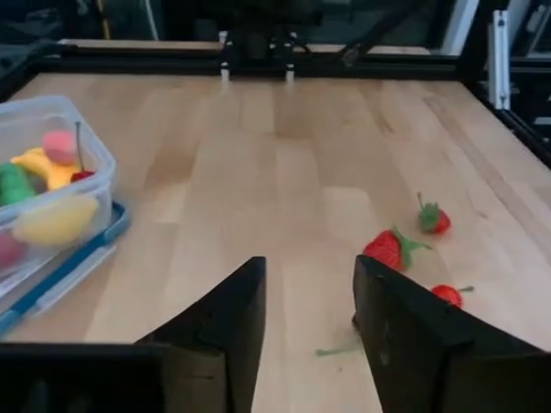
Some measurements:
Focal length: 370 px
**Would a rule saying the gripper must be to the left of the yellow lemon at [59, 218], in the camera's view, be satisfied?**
no

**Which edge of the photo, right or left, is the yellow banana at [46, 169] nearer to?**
left

